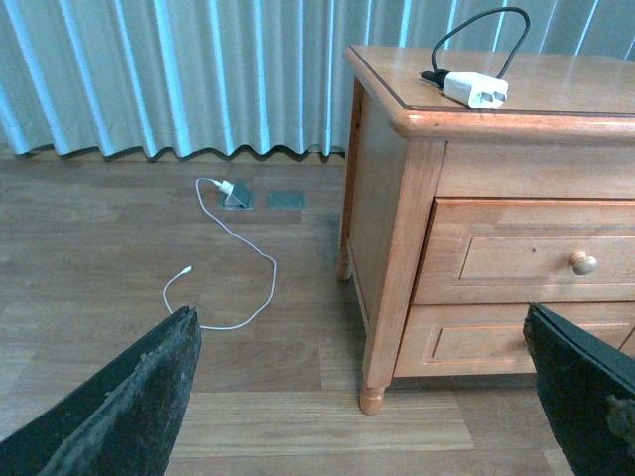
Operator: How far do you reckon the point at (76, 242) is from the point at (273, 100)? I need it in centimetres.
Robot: 84.7 centimetres
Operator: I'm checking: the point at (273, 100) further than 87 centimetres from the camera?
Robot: yes
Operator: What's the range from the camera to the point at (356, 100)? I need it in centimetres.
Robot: 69.2 centimetres
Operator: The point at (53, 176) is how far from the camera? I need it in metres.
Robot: 1.433 metres
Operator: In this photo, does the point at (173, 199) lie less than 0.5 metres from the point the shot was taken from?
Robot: no
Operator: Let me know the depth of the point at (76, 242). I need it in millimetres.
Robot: 1079 millimetres
